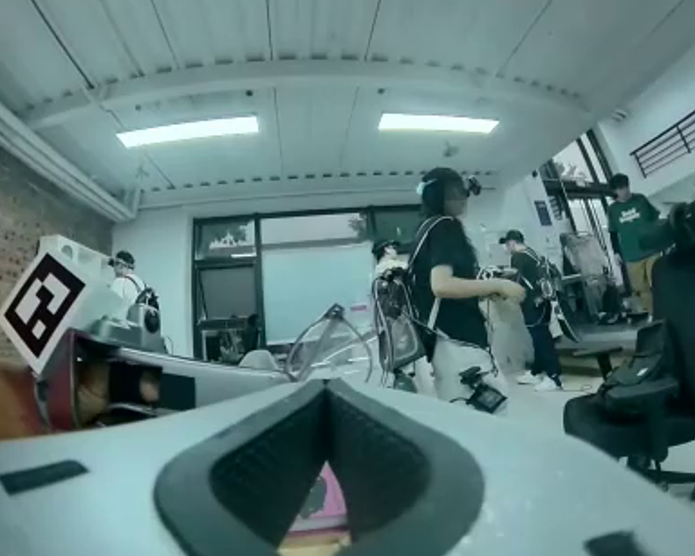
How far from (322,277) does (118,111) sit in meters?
3.111

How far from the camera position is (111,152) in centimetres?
218.5

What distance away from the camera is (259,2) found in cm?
117.4

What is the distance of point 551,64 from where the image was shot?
179.9 centimetres

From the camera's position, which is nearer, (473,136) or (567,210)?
(473,136)

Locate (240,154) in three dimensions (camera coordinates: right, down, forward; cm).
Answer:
(-122.6, -142.2, 280.1)

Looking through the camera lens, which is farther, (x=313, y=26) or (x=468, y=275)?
(x=313, y=26)

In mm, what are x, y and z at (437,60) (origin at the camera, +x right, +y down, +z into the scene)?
(795, -1795, 1826)

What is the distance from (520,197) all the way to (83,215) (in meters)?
6.523

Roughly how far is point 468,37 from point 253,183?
3.036 meters

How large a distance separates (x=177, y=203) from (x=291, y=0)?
2987 mm

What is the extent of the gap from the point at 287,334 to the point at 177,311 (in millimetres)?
1516

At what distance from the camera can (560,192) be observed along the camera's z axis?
459.9 centimetres

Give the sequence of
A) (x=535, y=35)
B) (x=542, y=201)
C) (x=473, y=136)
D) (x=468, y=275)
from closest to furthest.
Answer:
(x=468, y=275), (x=535, y=35), (x=473, y=136), (x=542, y=201)

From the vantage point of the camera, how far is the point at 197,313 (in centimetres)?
350.6

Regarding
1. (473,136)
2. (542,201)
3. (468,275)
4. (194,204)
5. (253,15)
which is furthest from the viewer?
(542,201)

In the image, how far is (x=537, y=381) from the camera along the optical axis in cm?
243.4

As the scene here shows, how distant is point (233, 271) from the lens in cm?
368.0

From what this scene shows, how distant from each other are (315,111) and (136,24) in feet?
5.502

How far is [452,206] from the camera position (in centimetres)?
117.0

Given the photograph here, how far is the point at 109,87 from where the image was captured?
1.410 m

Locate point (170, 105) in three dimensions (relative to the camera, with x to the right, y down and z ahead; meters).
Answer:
(-1.574, -1.521, 1.853)

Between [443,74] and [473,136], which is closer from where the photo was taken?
[443,74]
